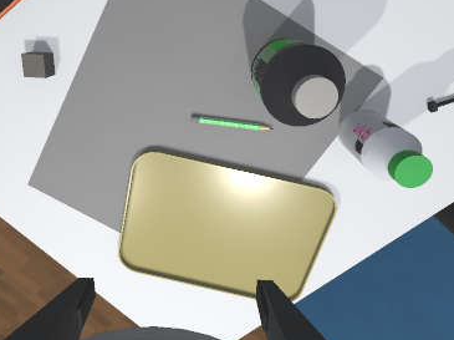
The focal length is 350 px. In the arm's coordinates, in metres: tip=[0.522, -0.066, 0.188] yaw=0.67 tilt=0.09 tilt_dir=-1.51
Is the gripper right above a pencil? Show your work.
Pencil: pixel (229, 123)
Going straight down, the gripper lands at: (202, 113)
Error right in the image ≈ 0.032 m
Error up in the image ≈ -0.010 m
Image right, in the arm's axes = (cos(yaw), sin(yaw)) = (cos(0.67), sin(0.67)) = (0.784, 0.621)
Image up, in the arm's axes = (-sin(yaw), cos(yaw)) = (-0.621, 0.784)
Move = error right × image right + error up × image up = 0.032 × (0.784, 0.621) + (-0.010) × (-0.621, 0.784) = (0.031, 0.012) m
Target = tip + move = (0.522, -0.066) + (0.031, 0.012) = (0.553, -0.054) m
Length of the move = √(0.031² + 0.012²) = 0.033 m
Lined up (within 0.02 m)? 0.033 ≥ 0.02, so no
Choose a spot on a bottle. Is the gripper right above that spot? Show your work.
Bottle: pixel (297, 81)
Going straight down, the gripper lands at: (202, 113)
Error right in the image ≈ 0.077 m
Error up in the image ≈ 0.059 m
Image right, in the arm's axes = (cos(yaw), sin(yaw)) = (cos(0.67), sin(0.67)) = (0.784, 0.621)
Image up, in the arm's axes = (-sin(yaw), cos(yaw)) = (-0.621, 0.784)
Move = error right × image right + error up × image up = 0.077 × (0.784, 0.621) + 0.059 × (-0.621, 0.784) = (0.024, 0.094) m
Target = tip + move = (0.522, -0.066) + (0.024, 0.094) = (0.546, 0.028) m
Length of the move = √(0.024² + 0.094²) = 0.097 m
Lined up (within 0.02 m)? 0.097 ≥ 0.02, so no
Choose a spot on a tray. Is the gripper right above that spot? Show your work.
Tray: pixel (222, 224)
Going straight down, the gripper lands at: (202, 113)
Error right in the image ≈ 0.026 m
Error up in the image ≈ -0.149 m
Image right, in the arm's axes = (cos(yaw), sin(yaw)) = (cos(0.67), sin(0.67)) = (0.784, 0.621)
Image up, in the arm's axes = (-sin(yaw), cos(yaw)) = (-0.621, 0.784)
Move = error right × image right + error up × image up = 0.026 × (0.784, 0.621) + (-0.149) × (-0.621, 0.784) = (0.113, -0.101) m
Target = tip + move = (0.522, -0.066) + (0.113, -0.101) = (0.635, -0.167) m
Length of the move = √(0.113² + (-0.101)²) = 0.152 m
Lined up (within 0.02 m)? 0.152 ≥ 0.02, so no
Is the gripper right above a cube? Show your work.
Cube: pixel (37, 64)
Going straight down, the gripper lands at: (202, 113)
Error right in the image ≈ -0.178 m
Error up in the image ≈ 0.060 m
Image right, in the arm's axes = (cos(yaw), sin(yaw)) = (cos(0.67), sin(0.67)) = (0.784, 0.621)
Image up, in the arm's axes = (-sin(yaw), cos(yaw)) = (-0.621, 0.784)
Move = error right × image right + error up × image up = -0.178 × (0.784, 0.621) + 0.060 × (-0.621, 0.784) = (-0.177, -0.063) m
Target = tip + move = (0.522, -0.066) + (-0.177, -0.063) = (0.345, -0.129) m
Length of the move = √((-0.177)² + (-0.063)²) = 0.188 m
Lined up (within 0.02 m)? 0.188 ≥ 0.02, so no
